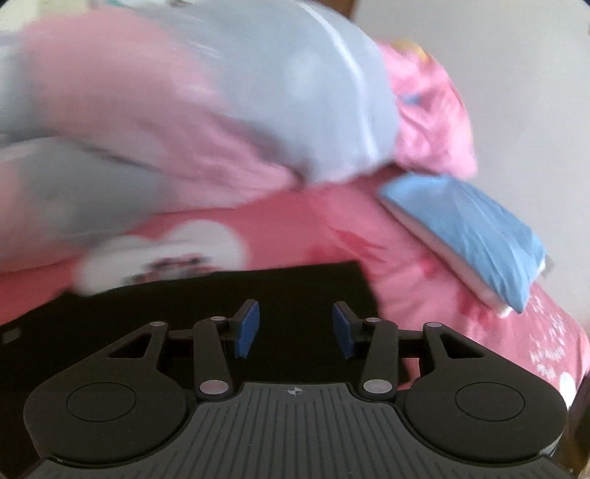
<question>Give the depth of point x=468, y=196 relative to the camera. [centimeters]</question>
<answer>About 38.3 cm.</answer>
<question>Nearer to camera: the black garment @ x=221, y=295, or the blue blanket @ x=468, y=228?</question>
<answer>The black garment.</answer>
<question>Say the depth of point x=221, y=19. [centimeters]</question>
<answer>About 19.8 cm.</answer>
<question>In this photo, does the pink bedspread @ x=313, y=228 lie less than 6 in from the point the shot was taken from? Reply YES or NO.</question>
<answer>NO.</answer>
